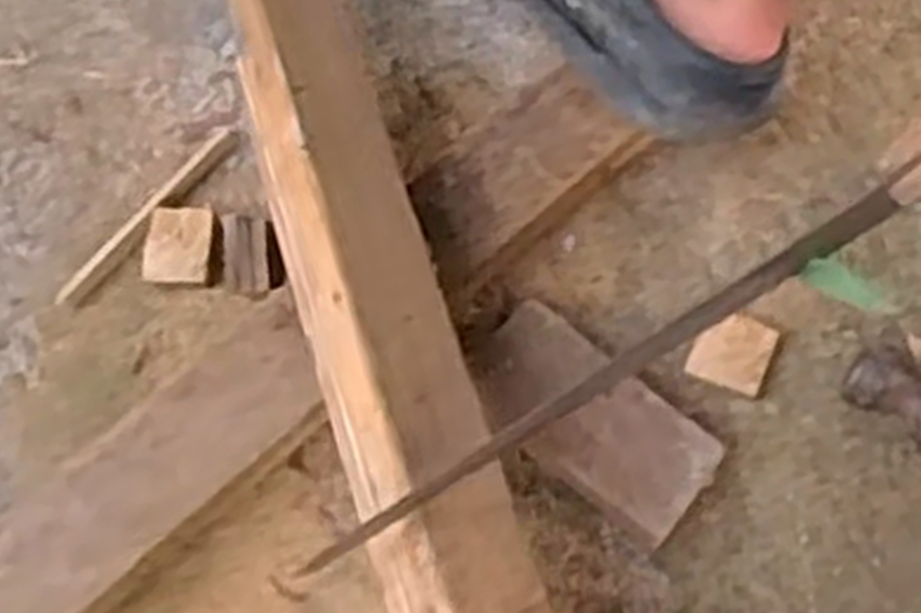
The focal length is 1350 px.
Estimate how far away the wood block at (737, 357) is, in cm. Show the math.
Edge pixels: (693, 342), (770, 371)
Real size ≈ 4.0 cm
Size in pixels = √((770 - 693)² + (371 - 342)²) = 82 px
Distance from the camera = focal length × real size / size in pixels = 1350 × 4.0 / 82 = 65.9 cm
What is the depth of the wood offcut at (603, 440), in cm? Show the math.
Edge pixels: (484, 342), (695, 505)
Real size ≈ 12.2 cm
Size in pixels = √((695 - 484)² + (505 - 342)²) = 267 px
Distance from the camera = focal length × real size / size in pixels = 1350 × 12.2 / 267 = 61.7 cm
